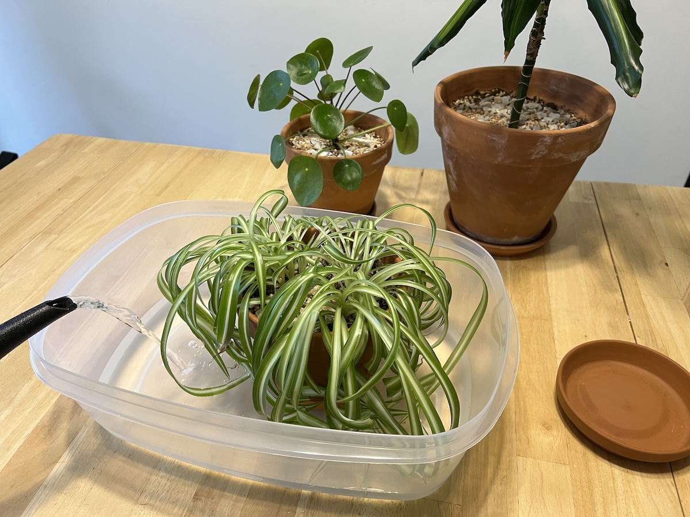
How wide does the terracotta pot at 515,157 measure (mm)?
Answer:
219
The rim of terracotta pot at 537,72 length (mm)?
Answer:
207
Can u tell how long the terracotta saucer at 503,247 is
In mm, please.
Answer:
124
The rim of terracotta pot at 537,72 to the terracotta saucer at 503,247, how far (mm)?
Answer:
220
